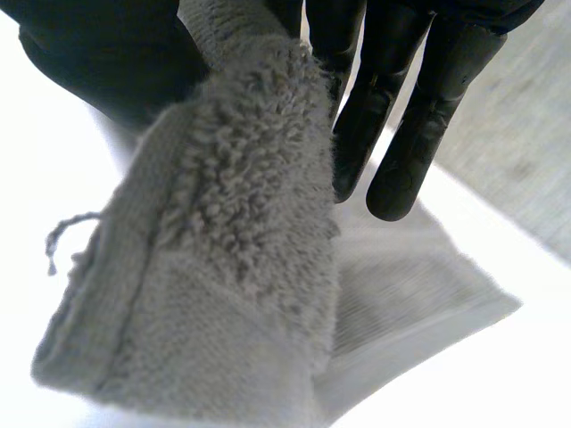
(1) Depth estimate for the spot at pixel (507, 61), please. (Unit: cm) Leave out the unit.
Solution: 51.6
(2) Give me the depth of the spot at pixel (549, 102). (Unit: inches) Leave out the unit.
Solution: 19.4
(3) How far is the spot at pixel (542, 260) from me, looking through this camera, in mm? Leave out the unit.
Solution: 476
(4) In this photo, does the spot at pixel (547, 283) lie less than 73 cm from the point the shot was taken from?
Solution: Yep.
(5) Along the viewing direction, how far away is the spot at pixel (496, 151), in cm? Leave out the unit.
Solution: 54.3
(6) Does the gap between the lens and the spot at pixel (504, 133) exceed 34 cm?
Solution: Yep.
